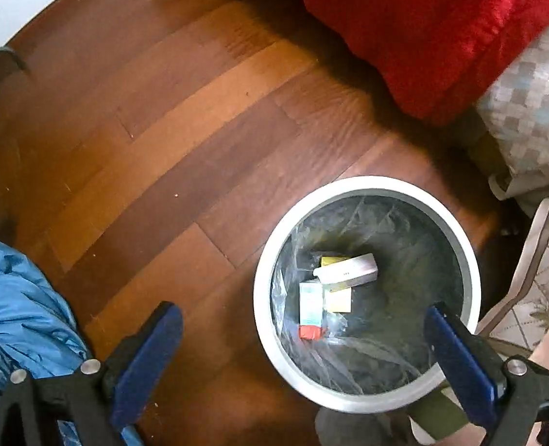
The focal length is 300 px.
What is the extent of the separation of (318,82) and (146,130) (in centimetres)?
40.7

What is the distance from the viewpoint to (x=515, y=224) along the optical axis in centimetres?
56.7

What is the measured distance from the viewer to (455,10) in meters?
0.31

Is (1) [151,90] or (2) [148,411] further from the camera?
(1) [151,90]

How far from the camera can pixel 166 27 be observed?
67.5 cm

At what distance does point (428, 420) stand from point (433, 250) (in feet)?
0.69

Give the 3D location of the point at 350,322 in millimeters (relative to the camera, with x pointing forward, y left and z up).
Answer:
(497, -132, -178)

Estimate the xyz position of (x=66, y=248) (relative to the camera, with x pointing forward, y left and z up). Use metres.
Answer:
(0.541, 0.463, -0.059)

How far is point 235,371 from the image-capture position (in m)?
0.50

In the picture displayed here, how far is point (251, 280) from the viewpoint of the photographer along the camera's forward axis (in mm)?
539

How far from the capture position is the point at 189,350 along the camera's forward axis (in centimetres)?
50.8

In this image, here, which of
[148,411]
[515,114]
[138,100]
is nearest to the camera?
[515,114]

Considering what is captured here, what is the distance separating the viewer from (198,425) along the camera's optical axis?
473 millimetres

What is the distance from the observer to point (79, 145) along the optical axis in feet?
1.95

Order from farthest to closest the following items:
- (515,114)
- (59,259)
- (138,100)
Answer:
1. (138,100)
2. (59,259)
3. (515,114)

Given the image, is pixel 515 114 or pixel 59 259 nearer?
pixel 515 114

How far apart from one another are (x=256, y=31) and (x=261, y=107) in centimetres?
25.9

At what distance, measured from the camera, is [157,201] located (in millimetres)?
567

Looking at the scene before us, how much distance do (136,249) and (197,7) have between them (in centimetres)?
70.7

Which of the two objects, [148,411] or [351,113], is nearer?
[148,411]

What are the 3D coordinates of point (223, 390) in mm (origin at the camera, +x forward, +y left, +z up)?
(493, 101, -315)

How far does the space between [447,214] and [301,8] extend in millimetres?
746

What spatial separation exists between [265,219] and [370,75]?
444mm
